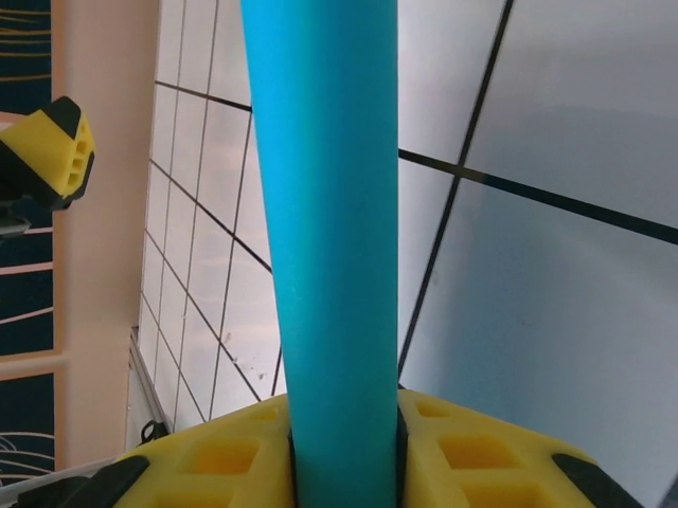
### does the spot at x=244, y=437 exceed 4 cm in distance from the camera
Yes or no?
yes

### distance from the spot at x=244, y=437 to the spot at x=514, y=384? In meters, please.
Looks like 0.111 m.

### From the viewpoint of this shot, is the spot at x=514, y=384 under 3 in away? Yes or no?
no

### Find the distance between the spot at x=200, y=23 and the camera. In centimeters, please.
Around 39.4 cm.

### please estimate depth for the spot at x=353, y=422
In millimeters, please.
I'd say 64 mm.

